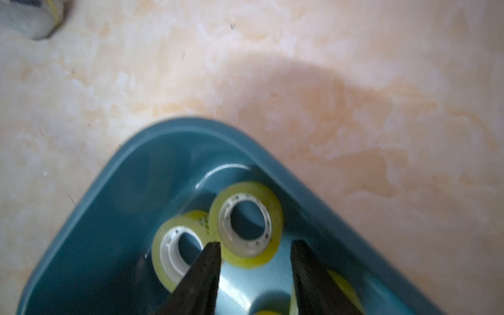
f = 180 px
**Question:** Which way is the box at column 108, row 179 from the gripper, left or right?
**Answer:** I'd say left.

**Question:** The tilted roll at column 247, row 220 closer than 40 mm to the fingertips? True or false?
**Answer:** true

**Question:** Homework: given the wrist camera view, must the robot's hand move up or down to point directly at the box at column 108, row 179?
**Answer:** In the picture, up.

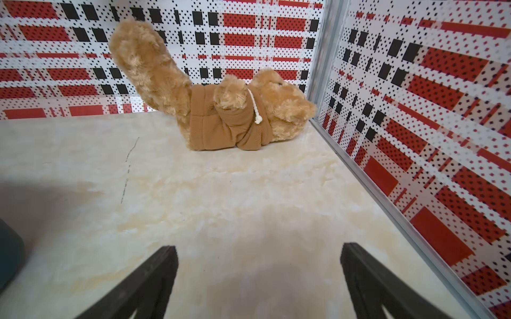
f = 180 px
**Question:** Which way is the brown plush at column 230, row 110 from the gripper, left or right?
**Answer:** I'd say left.

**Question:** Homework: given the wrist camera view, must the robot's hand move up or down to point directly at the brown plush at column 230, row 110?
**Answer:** In the picture, up.

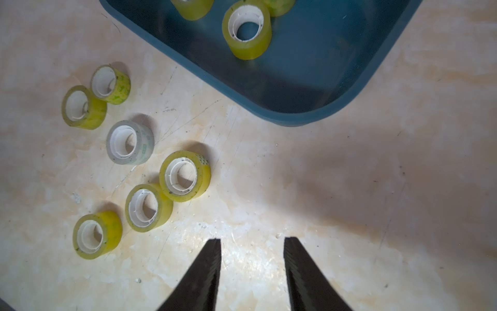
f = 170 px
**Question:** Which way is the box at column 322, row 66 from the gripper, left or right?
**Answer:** I'd say right.

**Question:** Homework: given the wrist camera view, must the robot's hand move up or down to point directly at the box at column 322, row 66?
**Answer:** In the picture, up.

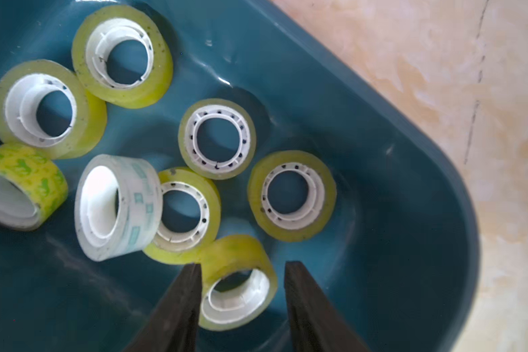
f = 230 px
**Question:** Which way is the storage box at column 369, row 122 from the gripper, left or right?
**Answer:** I'd say right.

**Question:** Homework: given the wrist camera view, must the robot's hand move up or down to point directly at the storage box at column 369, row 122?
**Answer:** In the picture, up.

